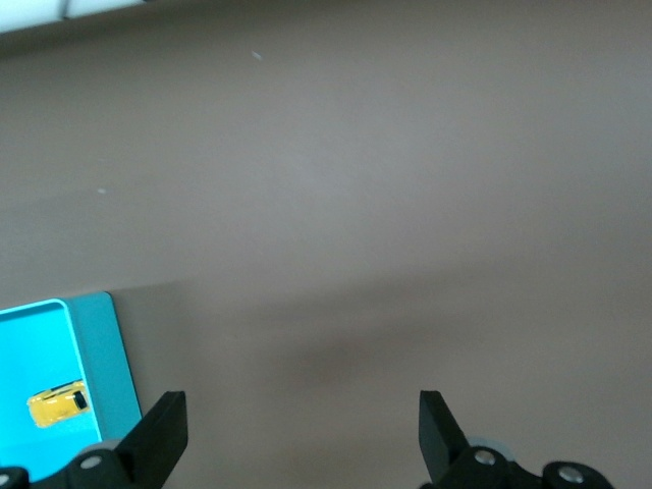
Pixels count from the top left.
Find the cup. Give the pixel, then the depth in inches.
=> I don't see any cup in this image.
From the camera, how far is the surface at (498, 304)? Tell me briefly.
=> Approximately 21.1 inches.
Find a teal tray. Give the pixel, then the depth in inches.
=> (110, 351), 20.6 inches
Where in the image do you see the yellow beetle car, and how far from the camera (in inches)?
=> (57, 404), 20.9 inches
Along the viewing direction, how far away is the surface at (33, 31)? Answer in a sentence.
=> The surface at (33, 31) sits about 20.3 inches away.
